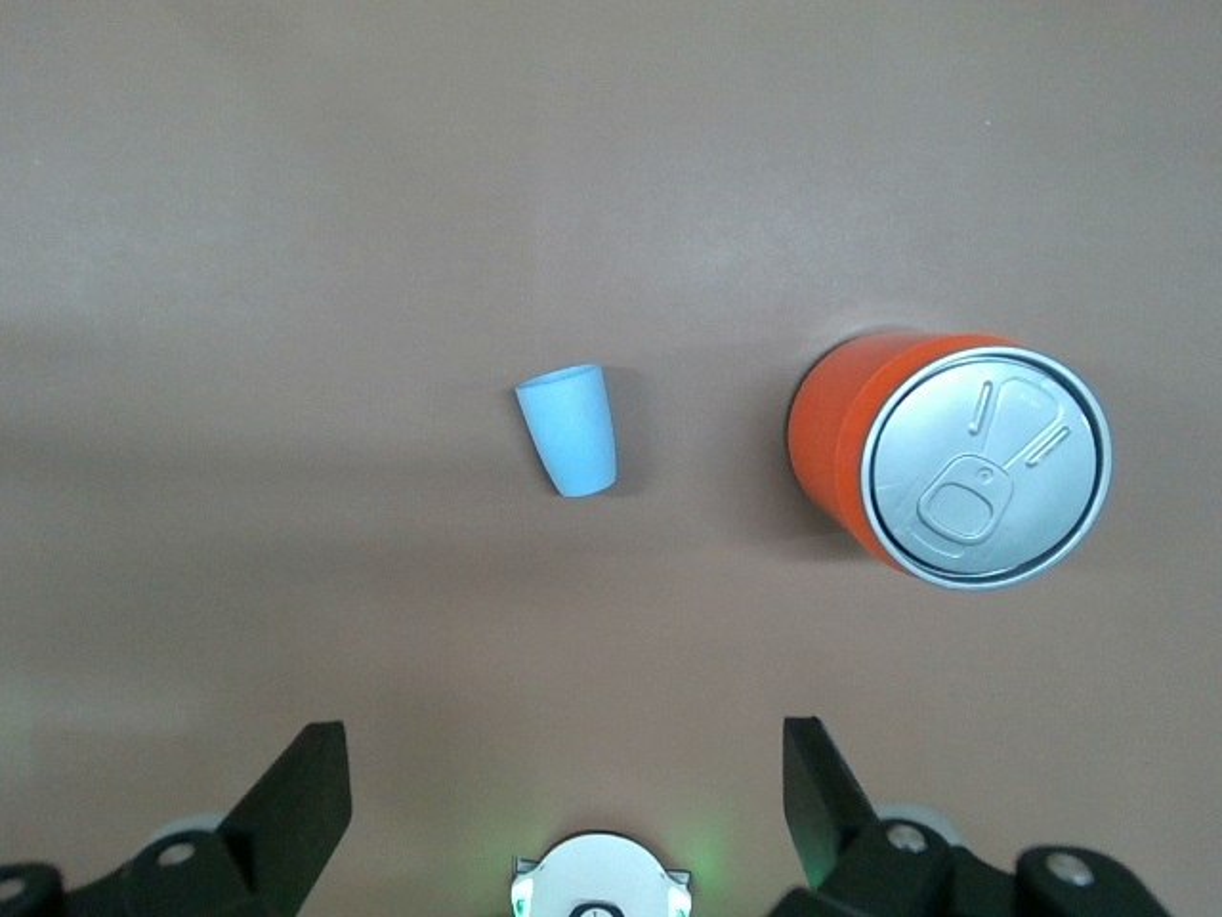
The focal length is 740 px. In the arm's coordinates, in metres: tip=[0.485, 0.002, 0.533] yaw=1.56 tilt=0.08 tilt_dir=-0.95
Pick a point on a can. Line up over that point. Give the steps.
Can: pixel (957, 449)
Going straight down, the gripper lands at: (633, 432)
Offset right in the image ~ 0.220 m
Offset up in the image ~ 0.011 m (as if seen from straight overhead; perspective puts the point's pixel below the landing spot)
Image right, in the arm's axes = (cos(yaw), sin(yaw)) = (cos(1.56), sin(1.56)) = (0.011, 1.000)
Image up, in the arm's axes = (-sin(yaw), cos(yaw)) = (-1.000, 0.011)
Move = offset right * image right + offset up * image up = 0.220 * (0.011, 1.000) + 0.011 * (-1.000, 0.011) = (-0.009, 0.220) m
Goal = tip + move = (0.485, 0.002) + (-0.009, 0.220) = (0.476, 0.222) m
Distance to move = sqrt((-0.009)**2 + 0.220**2) = 0.220 m
Already lined up (within 0.02 m)? 0.220 >= 0.02, so no
